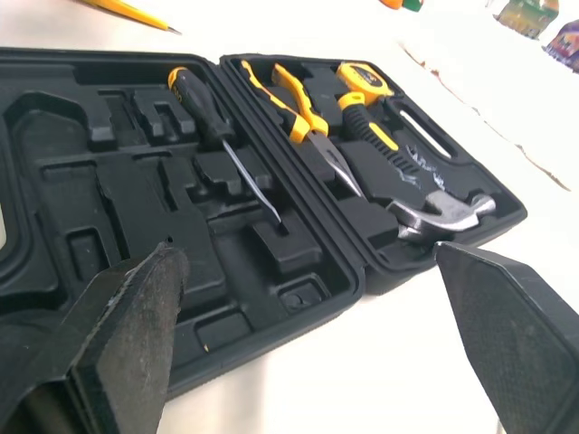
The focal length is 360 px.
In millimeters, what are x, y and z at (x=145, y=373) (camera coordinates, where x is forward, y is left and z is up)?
(70, 29, -31)

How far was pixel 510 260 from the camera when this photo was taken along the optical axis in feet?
0.248

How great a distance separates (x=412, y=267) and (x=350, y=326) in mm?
51

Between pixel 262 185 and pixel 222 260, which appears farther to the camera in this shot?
pixel 262 185

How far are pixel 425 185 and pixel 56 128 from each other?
0.253m

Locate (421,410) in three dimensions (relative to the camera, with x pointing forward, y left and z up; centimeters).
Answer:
(15.9, -6.0, -8.8)

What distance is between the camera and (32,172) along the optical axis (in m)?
0.186

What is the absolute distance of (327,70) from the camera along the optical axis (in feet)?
1.153

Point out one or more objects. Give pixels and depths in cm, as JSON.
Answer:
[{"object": "tape measure", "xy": [361, 80], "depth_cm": 34.9}, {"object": "black screwdriver", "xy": [217, 126], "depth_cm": 24.0}, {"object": "hammer", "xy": [457, 214], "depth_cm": 25.0}]

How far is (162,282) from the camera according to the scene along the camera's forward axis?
0.270 ft

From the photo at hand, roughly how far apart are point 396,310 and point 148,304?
0.501ft

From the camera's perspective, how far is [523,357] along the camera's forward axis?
0.065 m

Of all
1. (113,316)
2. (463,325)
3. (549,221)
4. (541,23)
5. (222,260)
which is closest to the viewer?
(113,316)

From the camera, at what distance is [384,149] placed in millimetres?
285

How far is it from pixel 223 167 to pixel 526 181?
0.325 meters

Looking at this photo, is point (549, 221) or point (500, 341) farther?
point (549, 221)

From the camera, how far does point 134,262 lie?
0.079m

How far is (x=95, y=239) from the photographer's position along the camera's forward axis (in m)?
0.175
